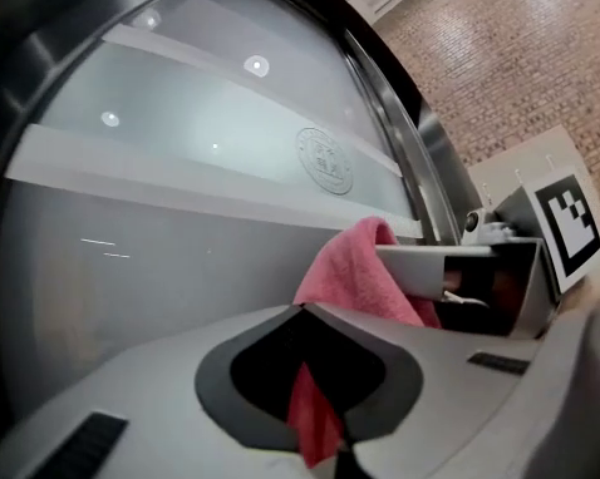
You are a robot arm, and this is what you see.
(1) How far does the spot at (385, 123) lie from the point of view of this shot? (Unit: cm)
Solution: Close to 56.0 centimeters.
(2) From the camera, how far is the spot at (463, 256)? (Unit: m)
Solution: That's 0.095 meters.
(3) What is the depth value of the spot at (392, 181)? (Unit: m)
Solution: 0.478 meters or so.
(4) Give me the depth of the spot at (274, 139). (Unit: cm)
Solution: The depth is 24.4 centimeters.
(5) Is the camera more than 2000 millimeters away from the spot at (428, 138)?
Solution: No.
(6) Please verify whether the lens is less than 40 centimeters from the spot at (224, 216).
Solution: Yes.
